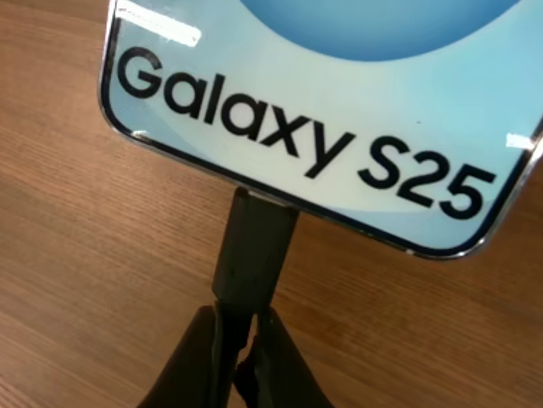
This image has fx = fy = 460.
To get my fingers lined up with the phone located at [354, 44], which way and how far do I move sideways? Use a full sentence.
The side offset from the fingertips to the phone located at [354, 44] works out to 0.7in to the right.

